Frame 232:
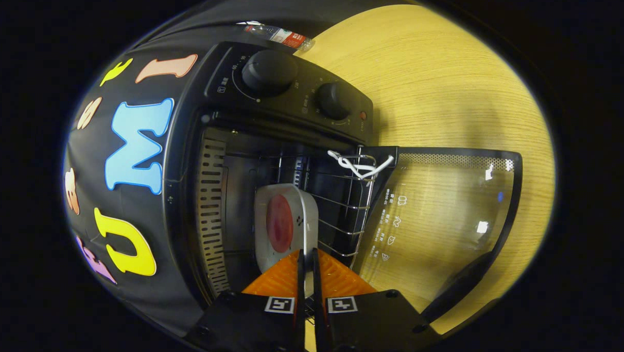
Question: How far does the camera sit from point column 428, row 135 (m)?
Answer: 0.126

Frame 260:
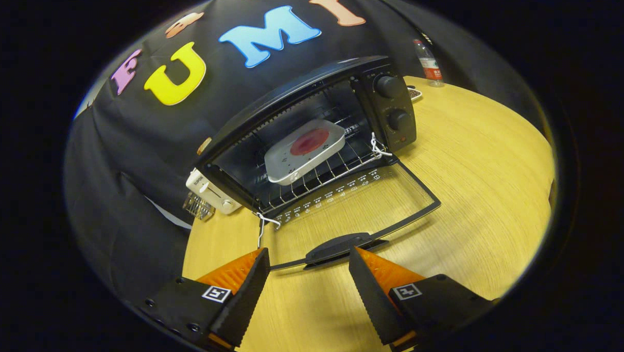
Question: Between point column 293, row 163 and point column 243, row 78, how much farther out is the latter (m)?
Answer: 0.179

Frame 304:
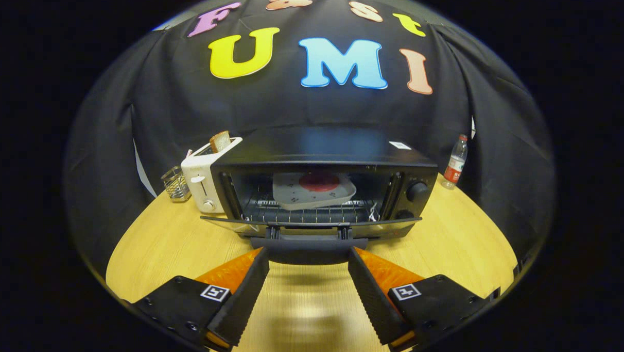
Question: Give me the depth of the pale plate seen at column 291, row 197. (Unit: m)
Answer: 0.290

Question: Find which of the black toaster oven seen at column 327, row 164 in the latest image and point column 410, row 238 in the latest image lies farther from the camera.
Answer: point column 410, row 238 in the latest image

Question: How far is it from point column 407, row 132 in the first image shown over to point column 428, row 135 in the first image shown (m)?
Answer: 0.024

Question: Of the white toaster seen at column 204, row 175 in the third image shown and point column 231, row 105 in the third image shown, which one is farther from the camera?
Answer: point column 231, row 105 in the third image shown

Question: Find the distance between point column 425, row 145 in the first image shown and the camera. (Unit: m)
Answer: 0.129

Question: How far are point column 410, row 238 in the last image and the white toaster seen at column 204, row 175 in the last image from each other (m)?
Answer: 0.422

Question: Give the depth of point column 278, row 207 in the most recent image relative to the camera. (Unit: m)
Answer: 0.280

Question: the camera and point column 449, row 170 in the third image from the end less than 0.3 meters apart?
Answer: Yes

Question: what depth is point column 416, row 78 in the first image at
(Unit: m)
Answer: 0.134

